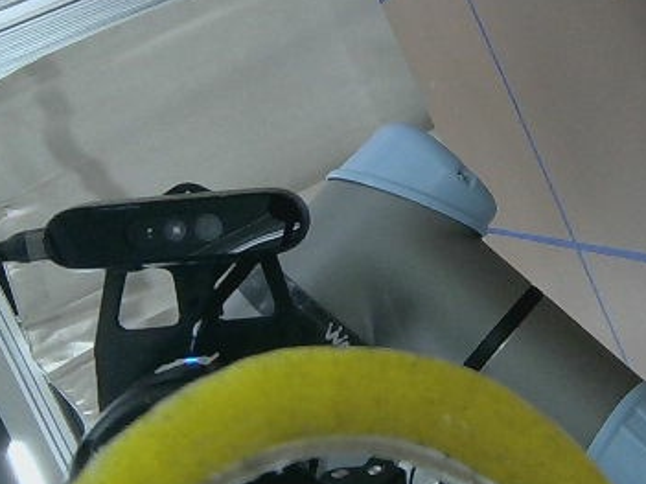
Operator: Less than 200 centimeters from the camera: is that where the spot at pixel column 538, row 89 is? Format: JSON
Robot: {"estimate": true}
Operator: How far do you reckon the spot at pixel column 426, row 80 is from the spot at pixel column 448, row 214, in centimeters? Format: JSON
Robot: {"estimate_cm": 92}
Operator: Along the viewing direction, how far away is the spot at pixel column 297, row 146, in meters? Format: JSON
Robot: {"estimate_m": 1.87}
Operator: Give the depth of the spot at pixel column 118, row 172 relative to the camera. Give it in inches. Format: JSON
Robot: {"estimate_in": 73}
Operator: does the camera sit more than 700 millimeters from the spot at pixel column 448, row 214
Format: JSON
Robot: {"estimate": false}
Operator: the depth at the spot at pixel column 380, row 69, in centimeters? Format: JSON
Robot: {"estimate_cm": 186}
